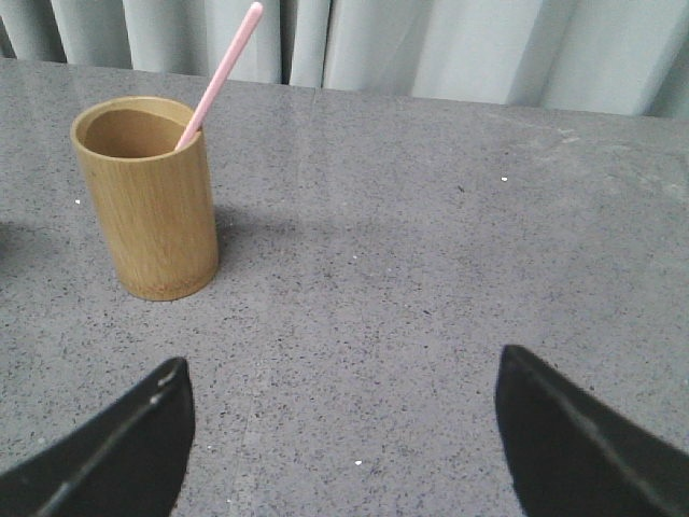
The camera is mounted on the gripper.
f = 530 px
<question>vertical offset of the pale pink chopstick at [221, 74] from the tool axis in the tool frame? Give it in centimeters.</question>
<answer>up by 5.5 centimeters</answer>
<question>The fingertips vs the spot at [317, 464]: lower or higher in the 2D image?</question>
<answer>higher</answer>
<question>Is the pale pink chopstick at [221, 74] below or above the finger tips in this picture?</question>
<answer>above</answer>
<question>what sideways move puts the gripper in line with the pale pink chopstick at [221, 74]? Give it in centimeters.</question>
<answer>left by 7.7 centimeters</answer>
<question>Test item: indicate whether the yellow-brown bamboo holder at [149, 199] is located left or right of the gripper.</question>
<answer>left</answer>
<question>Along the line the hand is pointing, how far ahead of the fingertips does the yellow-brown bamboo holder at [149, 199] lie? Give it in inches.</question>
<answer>approx. 8.8 inches</answer>
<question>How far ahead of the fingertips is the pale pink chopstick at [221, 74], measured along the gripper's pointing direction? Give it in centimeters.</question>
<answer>approx. 23.6 centimeters</answer>
